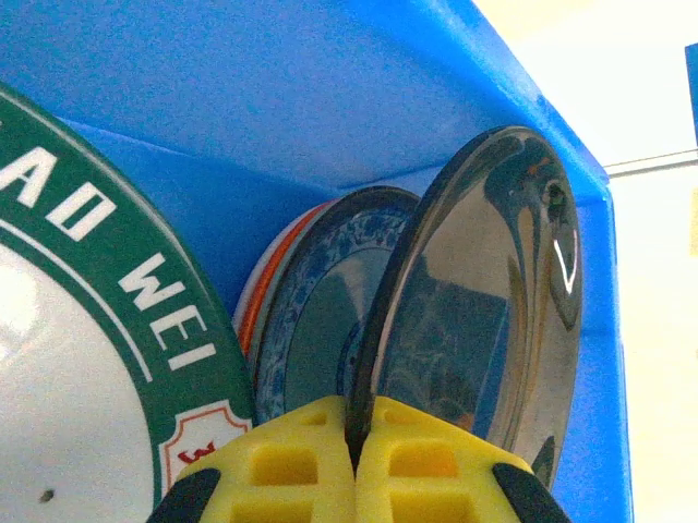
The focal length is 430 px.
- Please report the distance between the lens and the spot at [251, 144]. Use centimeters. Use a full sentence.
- The z-distance from the camera to the spot at [251, 144] is 12.7 cm.
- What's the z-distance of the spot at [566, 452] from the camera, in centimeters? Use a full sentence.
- Seen from the camera, the spot at [566, 452] lies at a depth of 20.2 cm.
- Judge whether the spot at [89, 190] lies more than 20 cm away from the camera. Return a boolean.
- false
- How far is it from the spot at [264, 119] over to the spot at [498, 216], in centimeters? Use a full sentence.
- The actual distance between the spot at [264, 119] and the spot at [498, 216] is close to 8.1 cm.
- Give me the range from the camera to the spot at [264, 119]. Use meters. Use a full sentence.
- In camera coordinates, the spot at [264, 119] has a depth of 0.112 m.
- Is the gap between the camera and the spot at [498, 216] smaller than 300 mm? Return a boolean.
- true
